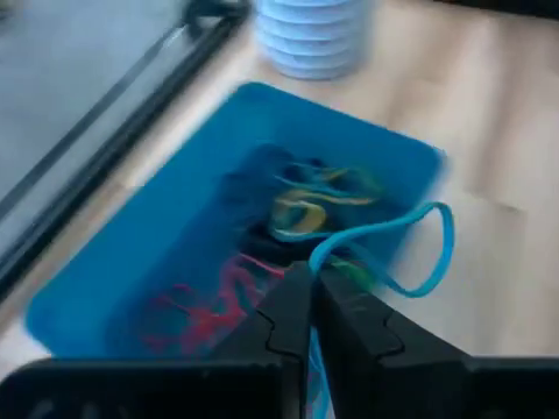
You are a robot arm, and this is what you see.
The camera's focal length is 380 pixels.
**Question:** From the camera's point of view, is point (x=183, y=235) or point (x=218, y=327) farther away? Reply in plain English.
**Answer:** Between point (x=218, y=327) and point (x=183, y=235), the one lying at greater depth is point (x=183, y=235).

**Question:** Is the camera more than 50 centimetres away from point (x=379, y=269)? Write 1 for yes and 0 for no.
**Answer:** 0

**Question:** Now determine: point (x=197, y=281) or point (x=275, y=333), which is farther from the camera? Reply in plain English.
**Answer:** Measured from the camera, the farther of point (x=197, y=281) and point (x=275, y=333) is point (x=197, y=281).

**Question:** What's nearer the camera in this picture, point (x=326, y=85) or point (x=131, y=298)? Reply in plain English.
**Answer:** In this photo, of point (x=326, y=85) and point (x=131, y=298), the one closer to the camera is point (x=131, y=298).

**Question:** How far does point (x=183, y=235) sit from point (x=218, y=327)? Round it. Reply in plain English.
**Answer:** Point (x=183, y=235) lies at a distance from point (x=218, y=327) of about 9 centimetres.

